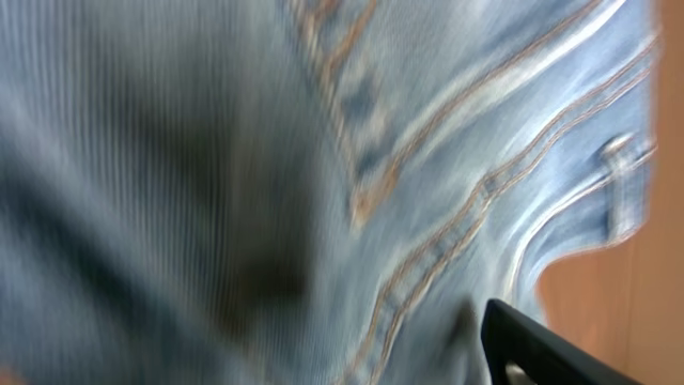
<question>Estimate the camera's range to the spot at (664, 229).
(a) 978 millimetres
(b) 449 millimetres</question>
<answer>b</answer>
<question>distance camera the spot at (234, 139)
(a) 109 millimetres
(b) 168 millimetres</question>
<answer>a</answer>
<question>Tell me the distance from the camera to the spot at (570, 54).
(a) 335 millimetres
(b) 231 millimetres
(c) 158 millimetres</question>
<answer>b</answer>
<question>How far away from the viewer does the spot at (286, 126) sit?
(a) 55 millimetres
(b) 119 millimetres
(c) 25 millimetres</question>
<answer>b</answer>
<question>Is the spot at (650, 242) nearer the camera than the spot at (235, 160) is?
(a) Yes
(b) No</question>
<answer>b</answer>
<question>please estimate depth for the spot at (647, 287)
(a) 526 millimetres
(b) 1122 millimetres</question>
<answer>a</answer>
